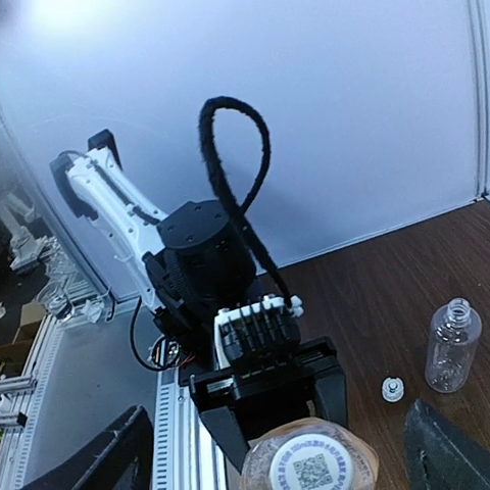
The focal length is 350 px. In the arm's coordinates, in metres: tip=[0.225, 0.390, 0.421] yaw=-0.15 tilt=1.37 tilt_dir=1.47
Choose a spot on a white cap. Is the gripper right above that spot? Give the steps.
White cap: pixel (312, 459)
Going straight down, the gripper lands at: (299, 456)
Error right in the picture ≈ 0.004 m
Error up in the picture ≈ -0.002 m
Picture right, in the arm's axes = (cos(yaw), sin(yaw)) = (cos(-0.15), sin(-0.15)) = (0.989, -0.149)
Picture up, in the arm's axes = (-sin(yaw), cos(yaw)) = (0.149, 0.989)
Move = error right × picture right + error up × picture up = 0.004 × (0.989, -0.149) + (-0.002) × (0.149, 0.989) = (0.004, -0.003) m
Target = tip + move = (0.225, 0.390) + (0.004, -0.003) = (0.229, 0.387) m
Length of the move = √(0.004² + (-0.003)²) = 0.005 m
Lined up (within 0.02 m)? 0.005 < 0.02, so yes
